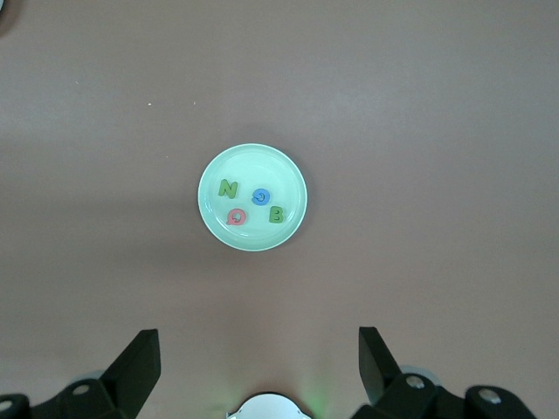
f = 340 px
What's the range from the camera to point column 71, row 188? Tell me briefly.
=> Roughly 25.2 inches from the viewpoint.
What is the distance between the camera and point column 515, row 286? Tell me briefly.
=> Approximately 26.3 inches.
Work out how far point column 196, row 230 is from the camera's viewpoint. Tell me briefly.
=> 25.7 inches or so.
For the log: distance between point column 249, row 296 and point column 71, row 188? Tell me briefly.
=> Roughly 15.8 inches in a straight line.
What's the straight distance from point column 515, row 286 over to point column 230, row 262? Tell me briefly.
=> 22.5 inches
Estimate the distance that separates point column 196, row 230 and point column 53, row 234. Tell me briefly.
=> approx 11.2 inches
